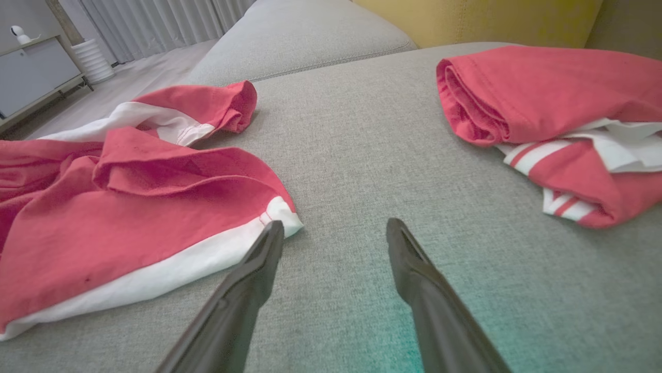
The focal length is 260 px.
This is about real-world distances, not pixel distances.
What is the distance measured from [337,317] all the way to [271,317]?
0.102 ft

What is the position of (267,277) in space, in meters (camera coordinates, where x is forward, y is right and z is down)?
(0.085, -0.021, 0.023)

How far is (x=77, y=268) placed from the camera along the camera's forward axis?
0.133 metres

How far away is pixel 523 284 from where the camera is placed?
114 millimetres

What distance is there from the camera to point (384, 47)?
521 millimetres

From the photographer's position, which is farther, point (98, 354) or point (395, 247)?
point (98, 354)

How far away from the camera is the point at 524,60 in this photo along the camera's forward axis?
6.90 inches

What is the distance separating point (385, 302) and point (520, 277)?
0.209 ft

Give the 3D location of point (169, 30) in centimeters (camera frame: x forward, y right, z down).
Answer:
(293.7, -193.1, -210.9)

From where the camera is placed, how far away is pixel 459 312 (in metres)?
0.065

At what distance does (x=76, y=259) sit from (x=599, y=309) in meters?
0.260

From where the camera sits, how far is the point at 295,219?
0.462 feet

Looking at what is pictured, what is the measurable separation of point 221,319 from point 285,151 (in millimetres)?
152

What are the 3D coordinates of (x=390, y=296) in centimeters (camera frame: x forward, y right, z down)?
(11.8, 2.7, 4.2)

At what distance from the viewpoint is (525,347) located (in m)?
0.099

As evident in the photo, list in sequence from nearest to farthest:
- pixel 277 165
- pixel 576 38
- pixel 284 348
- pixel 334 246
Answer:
pixel 284 348
pixel 334 246
pixel 277 165
pixel 576 38

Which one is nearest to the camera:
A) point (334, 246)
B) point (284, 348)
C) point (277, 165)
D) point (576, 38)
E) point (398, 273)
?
point (398, 273)

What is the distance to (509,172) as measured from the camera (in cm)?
15.5

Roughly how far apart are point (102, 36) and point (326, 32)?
152.96 inches

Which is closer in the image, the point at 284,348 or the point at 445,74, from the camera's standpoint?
the point at 284,348

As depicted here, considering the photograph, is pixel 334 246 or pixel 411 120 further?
pixel 411 120

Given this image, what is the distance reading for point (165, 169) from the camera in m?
0.155

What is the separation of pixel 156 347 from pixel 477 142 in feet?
0.697
